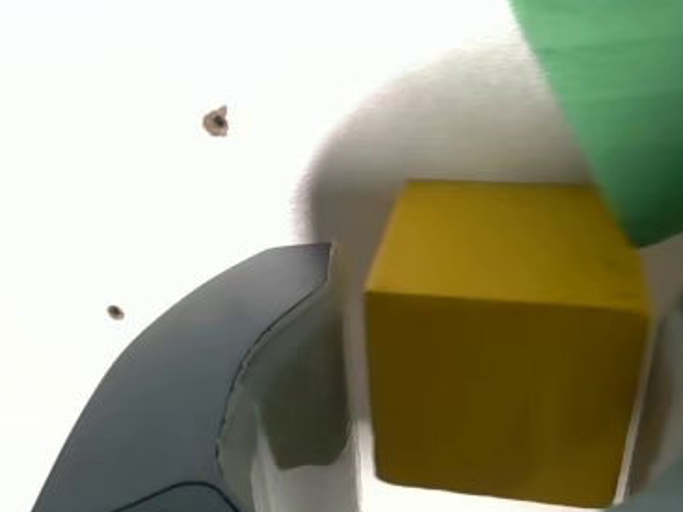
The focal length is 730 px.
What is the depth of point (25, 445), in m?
0.212
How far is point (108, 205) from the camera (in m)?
0.157
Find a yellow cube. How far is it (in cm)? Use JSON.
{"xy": [505, 296], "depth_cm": 9.9}
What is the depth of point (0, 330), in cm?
18.7
